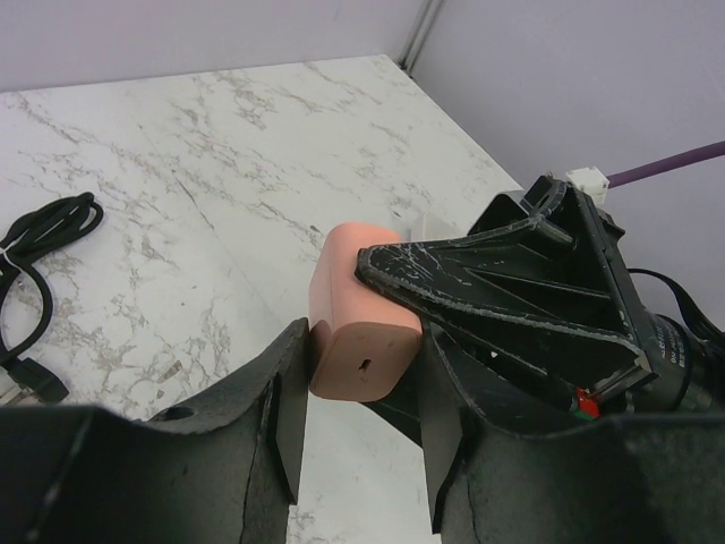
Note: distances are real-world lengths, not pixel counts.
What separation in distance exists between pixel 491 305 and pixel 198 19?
63.3cm

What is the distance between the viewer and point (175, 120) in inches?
22.71

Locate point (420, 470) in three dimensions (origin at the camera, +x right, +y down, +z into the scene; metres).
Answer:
(0.049, 0.189, 0.423)

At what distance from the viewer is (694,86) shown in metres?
0.60

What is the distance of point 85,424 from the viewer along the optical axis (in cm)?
3.6

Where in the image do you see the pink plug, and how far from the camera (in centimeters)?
(357,340), 12.4 centimeters

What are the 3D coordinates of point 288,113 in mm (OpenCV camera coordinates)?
(-122, -240, 665)

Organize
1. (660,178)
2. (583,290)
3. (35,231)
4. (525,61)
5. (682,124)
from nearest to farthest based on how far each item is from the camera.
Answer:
(583,290), (35,231), (682,124), (660,178), (525,61)

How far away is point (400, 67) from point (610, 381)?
2.993ft

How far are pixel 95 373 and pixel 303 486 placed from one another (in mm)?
201

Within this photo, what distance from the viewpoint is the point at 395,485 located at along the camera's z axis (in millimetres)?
407

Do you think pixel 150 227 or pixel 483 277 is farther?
pixel 150 227

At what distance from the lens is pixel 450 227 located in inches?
22.56

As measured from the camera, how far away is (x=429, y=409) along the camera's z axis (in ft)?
0.37

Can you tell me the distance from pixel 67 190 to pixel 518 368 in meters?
0.50

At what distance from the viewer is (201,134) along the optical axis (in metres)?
0.58

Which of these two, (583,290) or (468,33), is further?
(468,33)

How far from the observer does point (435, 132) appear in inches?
30.60
